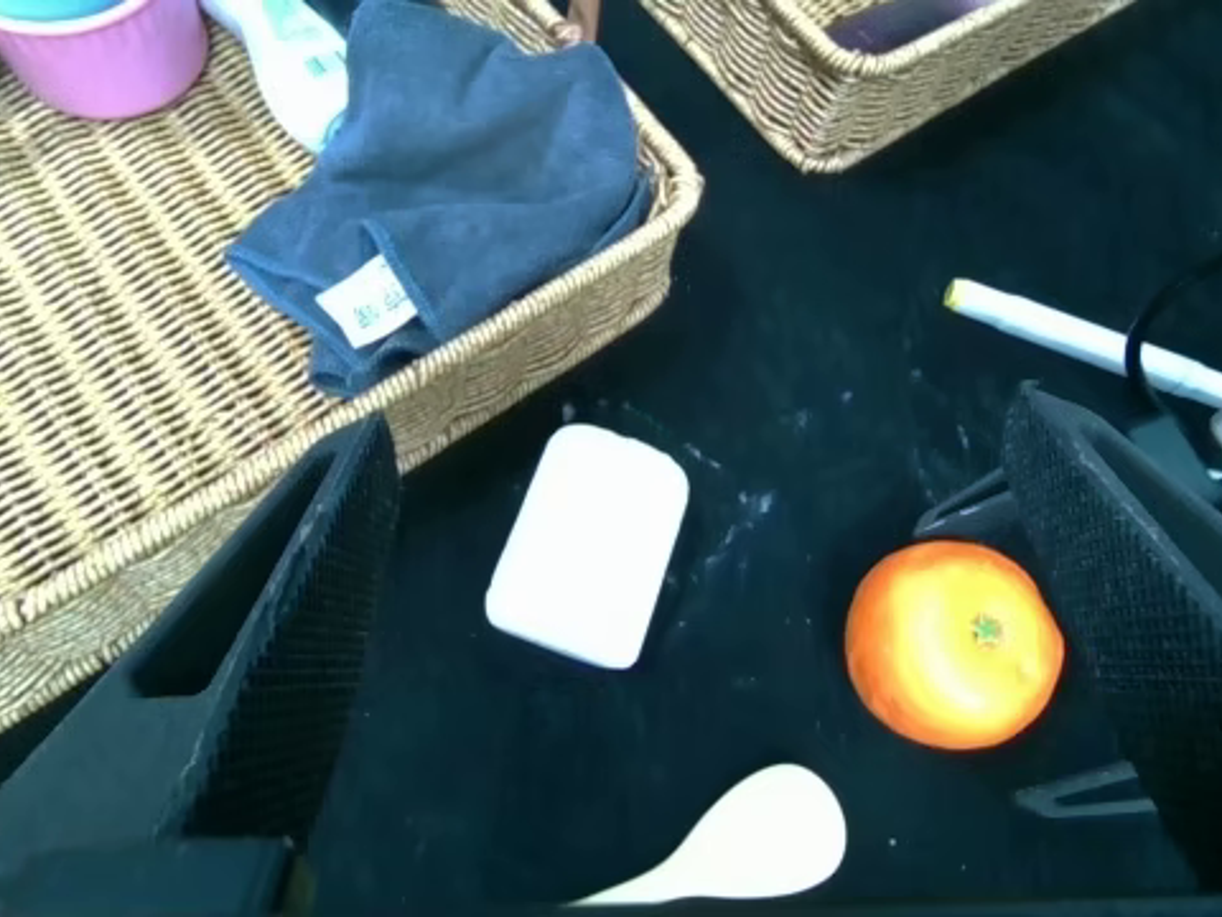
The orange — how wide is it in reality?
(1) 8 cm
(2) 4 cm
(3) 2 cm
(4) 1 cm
(1) 8 cm

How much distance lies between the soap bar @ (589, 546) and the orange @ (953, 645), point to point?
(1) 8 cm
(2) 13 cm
(2) 13 cm

